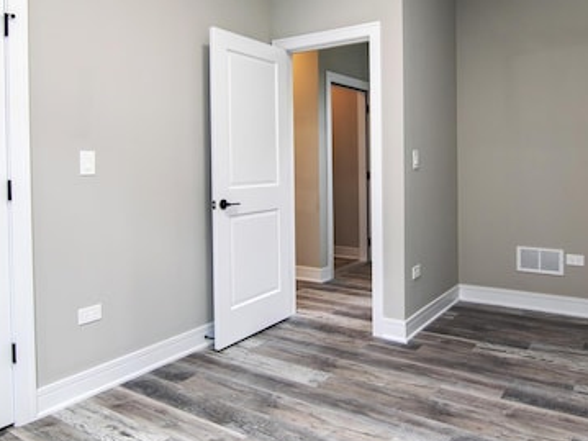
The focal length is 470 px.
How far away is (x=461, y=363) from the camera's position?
9.17 feet

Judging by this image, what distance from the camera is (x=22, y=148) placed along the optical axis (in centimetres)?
237

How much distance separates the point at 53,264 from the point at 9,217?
1.04ft

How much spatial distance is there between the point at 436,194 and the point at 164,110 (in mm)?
2068

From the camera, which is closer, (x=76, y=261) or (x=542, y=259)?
(x=76, y=261)

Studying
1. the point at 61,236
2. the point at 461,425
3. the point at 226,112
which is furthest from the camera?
the point at 226,112

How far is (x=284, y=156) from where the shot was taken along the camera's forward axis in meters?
3.61

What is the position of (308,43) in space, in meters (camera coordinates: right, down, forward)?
(0.12, -1.33, 3.42)

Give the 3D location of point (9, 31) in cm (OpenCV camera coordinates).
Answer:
(-128, -87, 229)

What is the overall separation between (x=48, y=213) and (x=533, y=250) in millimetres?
3366

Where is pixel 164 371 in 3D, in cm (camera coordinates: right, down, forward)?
(-74, 88, 299)

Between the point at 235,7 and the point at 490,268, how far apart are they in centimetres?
292

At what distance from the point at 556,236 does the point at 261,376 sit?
2.50 meters

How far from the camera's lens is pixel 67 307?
2.62 m

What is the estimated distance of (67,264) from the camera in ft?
8.54

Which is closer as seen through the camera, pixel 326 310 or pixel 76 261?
pixel 76 261

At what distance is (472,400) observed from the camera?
7.72 ft

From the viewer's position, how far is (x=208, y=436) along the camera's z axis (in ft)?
7.40

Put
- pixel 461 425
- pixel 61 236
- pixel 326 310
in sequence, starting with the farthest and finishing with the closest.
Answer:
pixel 326 310 > pixel 61 236 > pixel 461 425

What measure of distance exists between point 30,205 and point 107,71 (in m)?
0.81

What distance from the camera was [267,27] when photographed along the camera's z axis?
361 centimetres

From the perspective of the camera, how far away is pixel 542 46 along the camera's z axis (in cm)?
339

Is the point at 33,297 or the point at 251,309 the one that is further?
the point at 251,309
